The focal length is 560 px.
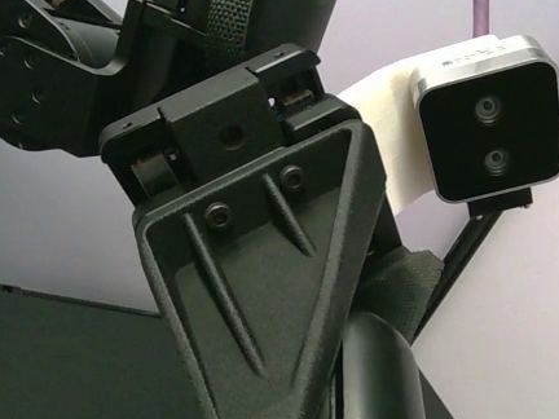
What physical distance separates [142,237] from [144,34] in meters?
0.119

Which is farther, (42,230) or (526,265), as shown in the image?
(526,265)

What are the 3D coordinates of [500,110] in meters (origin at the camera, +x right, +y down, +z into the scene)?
(0.066, -0.030, 0.163)

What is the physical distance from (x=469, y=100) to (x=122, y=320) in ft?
2.036

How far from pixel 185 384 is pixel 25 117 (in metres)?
0.473

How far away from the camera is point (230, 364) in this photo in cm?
10.8

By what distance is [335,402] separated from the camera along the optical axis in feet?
0.330

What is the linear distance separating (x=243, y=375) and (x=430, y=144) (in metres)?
0.099

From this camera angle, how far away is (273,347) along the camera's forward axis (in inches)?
4.22

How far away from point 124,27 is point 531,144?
159 millimetres

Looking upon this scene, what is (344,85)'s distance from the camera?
73.6 centimetres

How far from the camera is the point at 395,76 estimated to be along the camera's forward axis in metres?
0.173

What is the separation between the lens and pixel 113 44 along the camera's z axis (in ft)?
0.835

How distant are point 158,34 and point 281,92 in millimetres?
84

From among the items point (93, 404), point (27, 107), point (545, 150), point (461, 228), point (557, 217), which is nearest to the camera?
point (545, 150)

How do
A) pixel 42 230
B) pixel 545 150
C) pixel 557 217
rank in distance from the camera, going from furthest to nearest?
pixel 557 217 → pixel 42 230 → pixel 545 150

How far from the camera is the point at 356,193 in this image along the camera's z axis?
0.131 meters

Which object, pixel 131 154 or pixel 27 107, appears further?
pixel 27 107

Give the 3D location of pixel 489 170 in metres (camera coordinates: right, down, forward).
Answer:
(0.068, -0.013, 0.174)

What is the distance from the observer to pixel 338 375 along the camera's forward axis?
10.5cm

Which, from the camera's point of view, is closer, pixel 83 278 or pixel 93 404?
pixel 93 404

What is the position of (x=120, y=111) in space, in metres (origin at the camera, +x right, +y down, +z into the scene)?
(-0.062, -0.039, 0.237)

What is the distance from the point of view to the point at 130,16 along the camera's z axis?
229 millimetres
